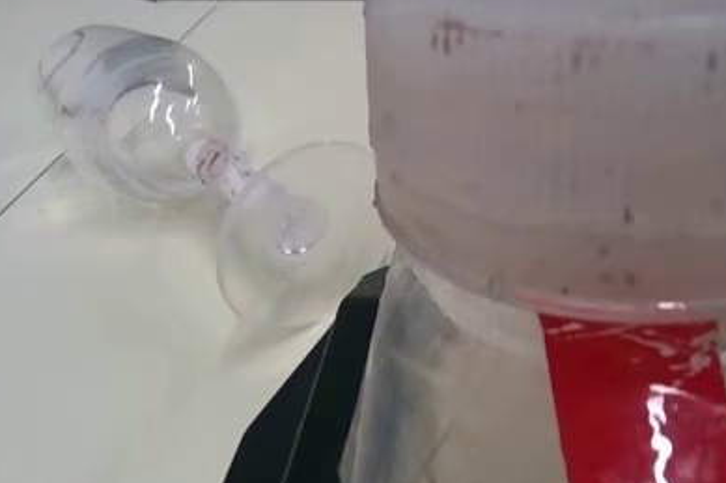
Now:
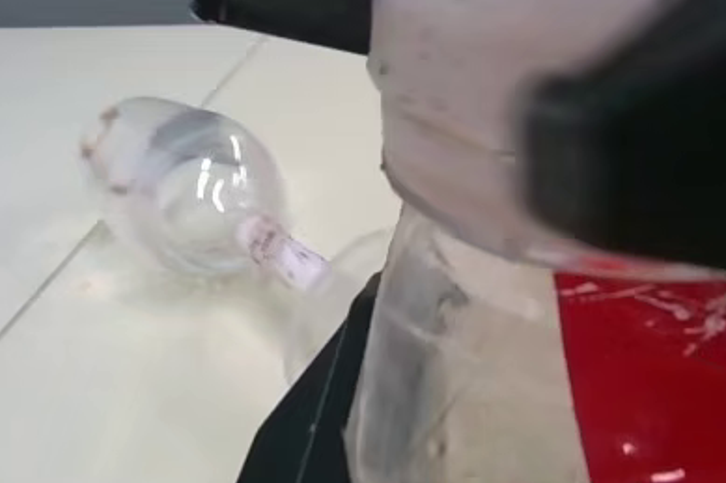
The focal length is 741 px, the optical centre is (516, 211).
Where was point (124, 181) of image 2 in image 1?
[73, 104]
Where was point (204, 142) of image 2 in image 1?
[153, 67]
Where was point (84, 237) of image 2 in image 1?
[45, 168]
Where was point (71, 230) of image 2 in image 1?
[30, 159]
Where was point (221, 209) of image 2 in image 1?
[171, 133]
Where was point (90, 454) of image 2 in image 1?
[40, 366]
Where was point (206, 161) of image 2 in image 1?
[158, 87]
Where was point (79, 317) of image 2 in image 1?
[35, 241]
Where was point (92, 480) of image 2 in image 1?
[41, 389]
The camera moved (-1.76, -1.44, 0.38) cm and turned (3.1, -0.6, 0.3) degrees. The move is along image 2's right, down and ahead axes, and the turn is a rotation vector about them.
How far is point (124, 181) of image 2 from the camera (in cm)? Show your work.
Same point in image 1: (73, 104)
Lens distortion: small
Corrected for the turn = (73, 104) rotated by (-3.1, 0.6, -0.3) degrees = (86, 147)
Parallax in x = 86 − 124 = -38 px
Pixels from centre = 86 − 516 = -430 px
Depth = (focal length × move right − pixels from centre × move ahead) ÷ parallax = (741 × (-1.76) − (-430) × 0.38) ÷ (-38) = (-1304.16 − (-163.4)) ÷ (-38) = -1140.76 ÷ (-38) = 30.0 cm
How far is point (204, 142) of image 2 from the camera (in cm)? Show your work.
Same point in image 1: (153, 67)
Lens distortion: small
Corrected for the turn = (153, 67) rotated by (-3.1, 0.6, -0.3) degrees = (165, 111)
Parallax in x = 165 − 204 = -39 px
Pixels from centre = 165 − 516 = -351 px
Depth = (focal length × move right − pixels from centre × move ahead) ÷ parallax = (741 × (-1.76) − (-351) × 0.38) ÷ (-39) = (-1304.16 − (-133.38)) ÷ (-39) = -1170.78 ÷ (-39) = 30.0 cm
